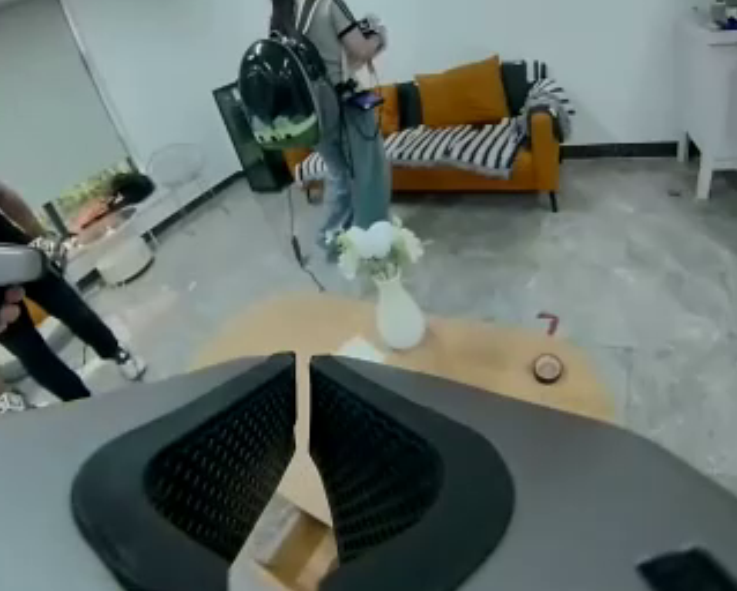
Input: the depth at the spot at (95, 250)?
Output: around 8 ft
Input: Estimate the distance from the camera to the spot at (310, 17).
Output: around 3 ft
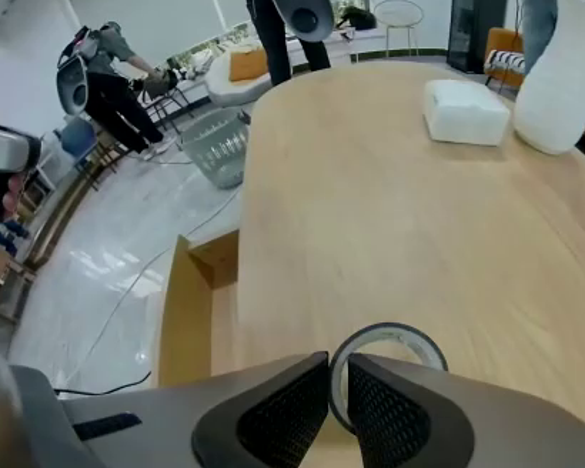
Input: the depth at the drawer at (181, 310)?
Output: around 1 ft
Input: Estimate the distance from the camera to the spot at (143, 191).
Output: around 5 ft
